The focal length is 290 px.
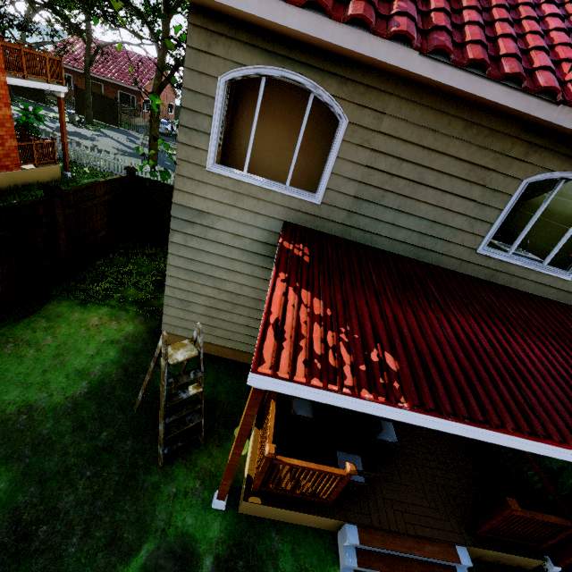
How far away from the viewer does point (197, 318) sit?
6297 millimetres

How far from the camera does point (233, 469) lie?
3.81 metres

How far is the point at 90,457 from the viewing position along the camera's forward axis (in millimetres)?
4391

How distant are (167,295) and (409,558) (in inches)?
240

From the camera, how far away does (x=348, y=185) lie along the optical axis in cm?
479

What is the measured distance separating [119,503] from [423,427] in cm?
577

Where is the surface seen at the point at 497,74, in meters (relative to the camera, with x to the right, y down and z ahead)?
(2.66, -2.66, 3.60)

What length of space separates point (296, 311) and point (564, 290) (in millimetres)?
5716

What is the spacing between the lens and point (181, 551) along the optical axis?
3779mm

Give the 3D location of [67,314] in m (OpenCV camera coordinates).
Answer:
(-5.07, 0.65, 6.63)

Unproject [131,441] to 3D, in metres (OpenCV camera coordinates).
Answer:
(-2.56, 2.57, 4.74)

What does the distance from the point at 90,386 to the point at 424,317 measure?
5.90 metres

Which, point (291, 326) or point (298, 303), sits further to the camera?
point (298, 303)

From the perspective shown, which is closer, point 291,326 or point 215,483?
point 291,326

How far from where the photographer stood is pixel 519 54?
3.76 metres

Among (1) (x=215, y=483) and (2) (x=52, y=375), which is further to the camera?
(2) (x=52, y=375)

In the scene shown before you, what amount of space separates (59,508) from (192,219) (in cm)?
459

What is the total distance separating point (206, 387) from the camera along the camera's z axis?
237 inches

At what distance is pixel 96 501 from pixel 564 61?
29.5 feet

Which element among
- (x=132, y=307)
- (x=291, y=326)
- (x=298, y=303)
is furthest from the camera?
(x=132, y=307)

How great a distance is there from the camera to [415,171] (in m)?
4.64

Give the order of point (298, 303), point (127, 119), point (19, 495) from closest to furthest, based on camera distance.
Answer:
1. point (298, 303)
2. point (19, 495)
3. point (127, 119)

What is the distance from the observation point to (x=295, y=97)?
6766 millimetres
